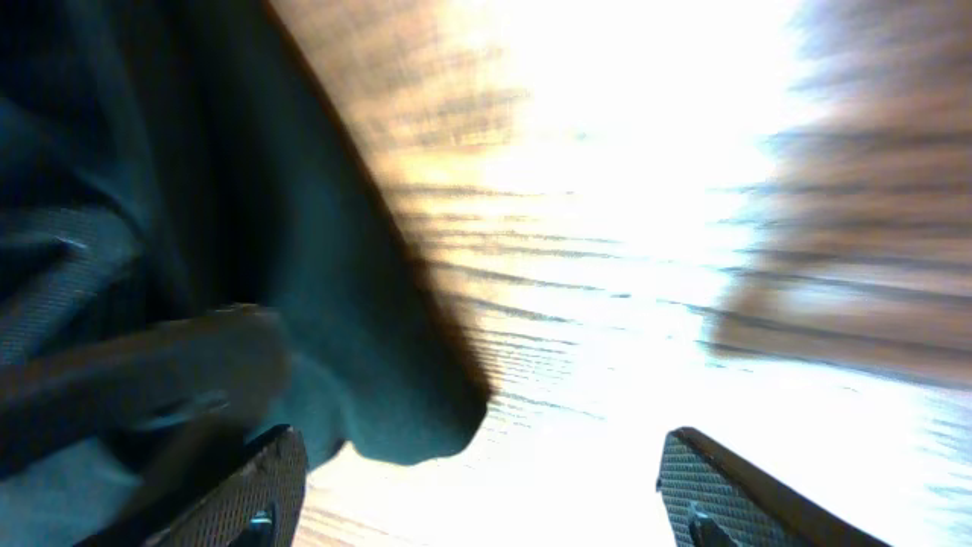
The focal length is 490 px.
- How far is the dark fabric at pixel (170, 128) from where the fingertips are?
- 0.100 m.
